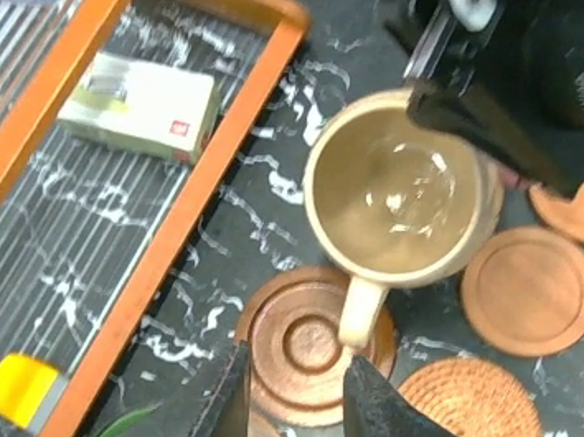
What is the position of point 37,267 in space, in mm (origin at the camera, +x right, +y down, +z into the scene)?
(-191, 38, 486)

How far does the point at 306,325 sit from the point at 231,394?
12.95 inches

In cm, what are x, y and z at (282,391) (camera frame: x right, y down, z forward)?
(-0.6, 11.5, 42.2)

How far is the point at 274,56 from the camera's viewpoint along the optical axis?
49.3 centimetres

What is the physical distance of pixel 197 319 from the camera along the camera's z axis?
0.457 meters

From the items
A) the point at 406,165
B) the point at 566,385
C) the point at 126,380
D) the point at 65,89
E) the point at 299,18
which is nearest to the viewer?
the point at 406,165

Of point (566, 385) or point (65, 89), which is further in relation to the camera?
point (566, 385)

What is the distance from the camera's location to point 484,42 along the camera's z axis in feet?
0.572

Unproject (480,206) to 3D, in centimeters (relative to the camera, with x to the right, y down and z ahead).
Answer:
(8.5, -0.5, 29.1)

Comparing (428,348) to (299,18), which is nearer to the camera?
(428,348)

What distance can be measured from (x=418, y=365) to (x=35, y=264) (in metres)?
0.291

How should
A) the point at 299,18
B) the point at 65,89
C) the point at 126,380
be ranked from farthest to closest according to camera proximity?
1. the point at 299,18
2. the point at 126,380
3. the point at 65,89

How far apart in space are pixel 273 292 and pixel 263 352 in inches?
1.64

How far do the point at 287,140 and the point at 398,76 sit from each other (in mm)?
97

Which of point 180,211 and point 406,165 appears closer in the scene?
point 406,165

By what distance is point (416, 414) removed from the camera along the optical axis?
9.9cm

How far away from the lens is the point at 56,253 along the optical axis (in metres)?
0.489

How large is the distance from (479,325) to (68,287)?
29.5 centimetres

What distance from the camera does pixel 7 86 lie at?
1.172 ft

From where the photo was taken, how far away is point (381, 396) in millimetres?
108

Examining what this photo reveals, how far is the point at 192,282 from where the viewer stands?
46.7 cm

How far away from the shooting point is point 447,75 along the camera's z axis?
0.177m

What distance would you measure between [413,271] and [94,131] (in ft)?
0.920
